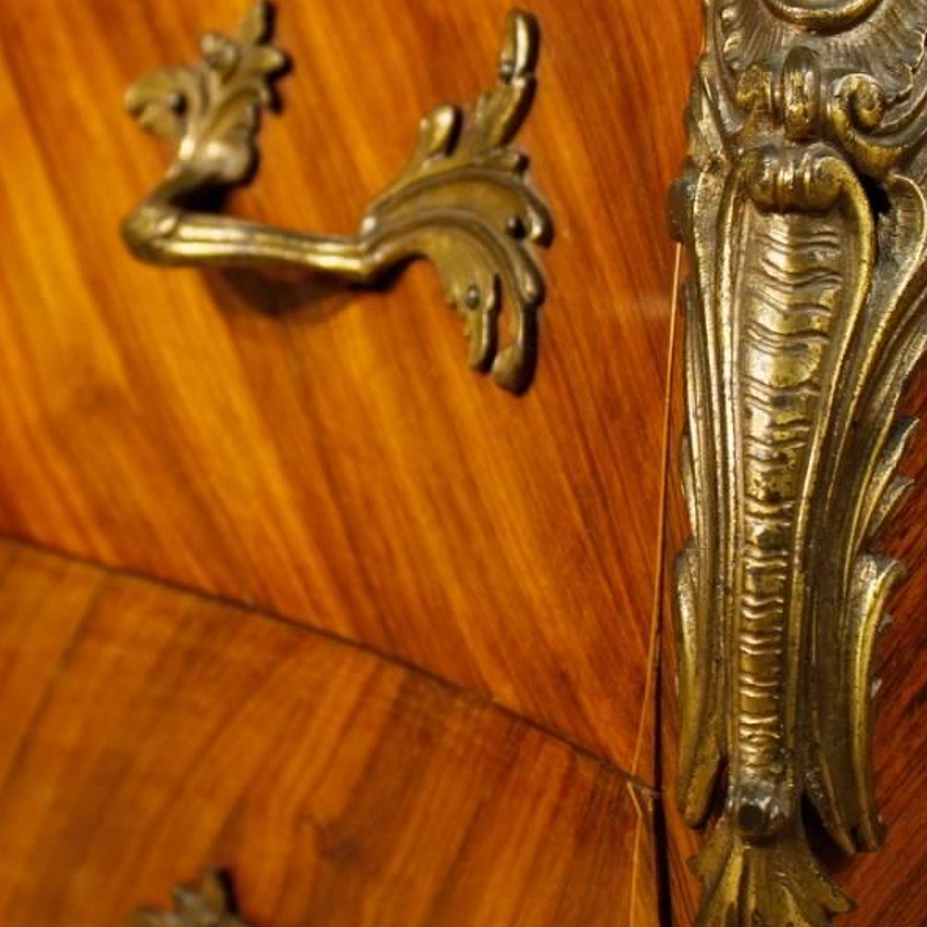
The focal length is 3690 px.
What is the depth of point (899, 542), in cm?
92.8
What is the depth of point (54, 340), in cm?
120.3
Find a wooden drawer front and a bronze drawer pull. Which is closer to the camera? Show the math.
Wooden drawer front: at (21, 169), depth ≈ 121.1 cm
Bronze drawer pull: at (396, 226), depth ≈ 103.5 cm
Compare the depths: 103.5 < 121.1
Closer: bronze drawer pull
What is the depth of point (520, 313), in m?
0.997
